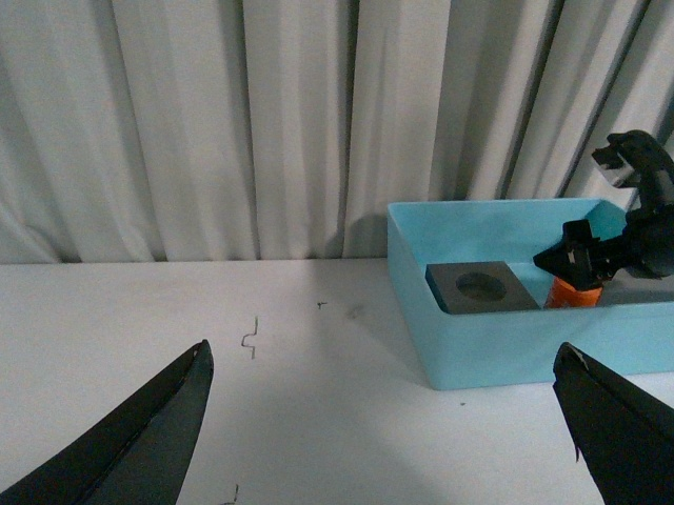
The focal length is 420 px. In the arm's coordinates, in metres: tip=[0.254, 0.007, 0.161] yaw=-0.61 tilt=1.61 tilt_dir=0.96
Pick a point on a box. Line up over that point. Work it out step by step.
Box: at (506, 341)
Where the gripper would land: below the picture
Gap right in the picture: about 0.150 m
Gap up in the picture: about 0.216 m
Picture right, in the arm's axes = (cos(yaw), sin(yaw)) = (cos(-0.61), sin(-0.61)) = (0.820, -0.573)
Picture up, in the arm's axes = (-sin(yaw), cos(yaw)) = (0.573, 0.820)
Move = gap right * picture right + gap up * picture up = 0.150 * (0.820, -0.573) + 0.216 * (0.573, 0.820) = (0.247, 0.091) m
Goal = tip + move = (0.254, 0.007) + (0.247, 0.091) = (0.501, 0.098) m
Length of the move = sqrt(0.247^2 + 0.091^2) = 0.263 m
Lined up before the move (within 0.02 m)? 0.263 >= 0.02, so no
